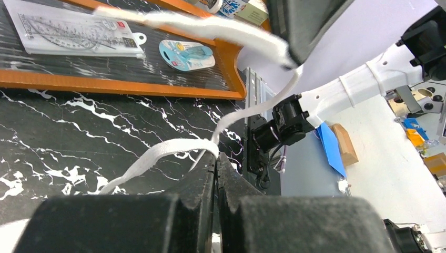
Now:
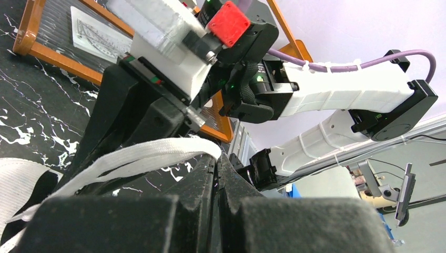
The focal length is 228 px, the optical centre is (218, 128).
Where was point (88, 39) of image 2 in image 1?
[43, 36]
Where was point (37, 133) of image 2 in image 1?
[28, 174]
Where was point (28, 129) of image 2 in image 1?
[15, 174]
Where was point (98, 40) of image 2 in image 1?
[56, 33]
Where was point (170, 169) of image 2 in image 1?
[186, 155]
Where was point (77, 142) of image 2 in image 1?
[77, 166]
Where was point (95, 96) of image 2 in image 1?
[79, 103]
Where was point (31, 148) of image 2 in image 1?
[28, 195]
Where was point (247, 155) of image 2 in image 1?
[266, 106]
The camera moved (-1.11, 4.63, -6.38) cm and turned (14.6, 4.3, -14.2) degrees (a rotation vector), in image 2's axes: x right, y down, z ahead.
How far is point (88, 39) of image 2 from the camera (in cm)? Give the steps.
Same point in image 1: (43, 36)
Lens distortion: small
Without the rotation = (43, 36) rotated by (-14.6, -4.3, 14.2) degrees = (53, 55)
Parallax in x = 53 - 88 = -35 px
Pixels from centre = 53 - 218 = -165 px
Depth = (focal length * move right - pixels from centre * move ahead) / parallax = (228 * (-1.11) - (-165) * (-6.38)) / (-35) = (-253.08 - 1052.7) / (-35) = -1305.78 / (-35) = 37.3 cm
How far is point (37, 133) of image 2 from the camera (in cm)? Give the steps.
Same point in image 1: (28, 174)
Lens distortion: small
Without the rotation = (28, 174) rotated by (-14.6, -4.3, 14.2) degrees = (-31, 185)
Parallax in x = -31 - 37 = -68 px
Pixels from centre = -31 - 218 = -249 px
Depth = (focal length * move right - pixels from centre * move ahead) / parallax = (228 * (-1.11) - (-249) * (-6.38)) / (-68) = (-253.08 - 1588.62) / (-68) = -1841.7 / (-68) = 27.1 cm
